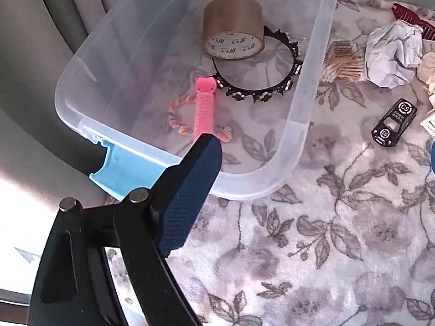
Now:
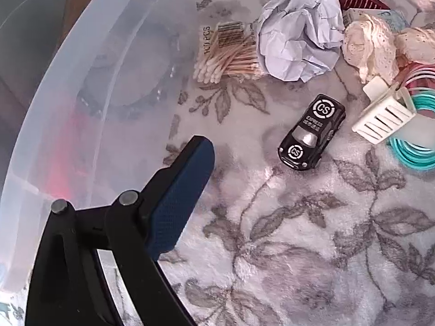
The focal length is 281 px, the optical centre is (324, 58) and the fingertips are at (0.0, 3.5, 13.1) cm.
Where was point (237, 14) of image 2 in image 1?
[341, 32]
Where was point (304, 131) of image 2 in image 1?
[392, 121]
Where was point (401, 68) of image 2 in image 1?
out of view
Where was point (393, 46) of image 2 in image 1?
out of view
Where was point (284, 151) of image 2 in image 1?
[377, 132]
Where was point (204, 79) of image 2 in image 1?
[323, 78]
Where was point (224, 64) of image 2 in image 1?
[338, 70]
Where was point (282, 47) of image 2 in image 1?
[384, 64]
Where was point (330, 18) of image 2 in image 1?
[415, 48]
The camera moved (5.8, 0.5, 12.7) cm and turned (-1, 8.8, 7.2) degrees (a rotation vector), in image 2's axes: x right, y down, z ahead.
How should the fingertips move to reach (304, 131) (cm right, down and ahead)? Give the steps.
In image 1: (392, 121)
Lens distortion: too large to triangulate
Depth ≈ 22.6 cm
Right of the camera = (x − centre x) × depth / focal length = (304 − 324) × 22.6 / 281 = -1.6 cm
Down from the camera = (y − centre y) × depth / focal length = (131 − 58) × 22.6 / 281 = 5.9 cm
From the fingertips = (right, down, depth) − fingertips = (-1.6, 5.9, 22.6) − (0.0, 3.5, 13.1) = (-1.6, 2.4, 9.5) cm
Would closing now pinch that exact spot? no
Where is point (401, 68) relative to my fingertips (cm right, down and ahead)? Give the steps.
In image 1: out of view, so can't triangulate
Depth ≈ 26.7 cm
Right of the camera ≈ 7.6 cm
Down from the camera ≈ 0.9 cm
From the fingertips = (right, down, depth) − fingertips = (7.6, 0.9, 26.7) − (0.0, 3.5, 13.1) = (7.6, -2.6, 13.6) cm
Would closing now pinch that exact spot? no
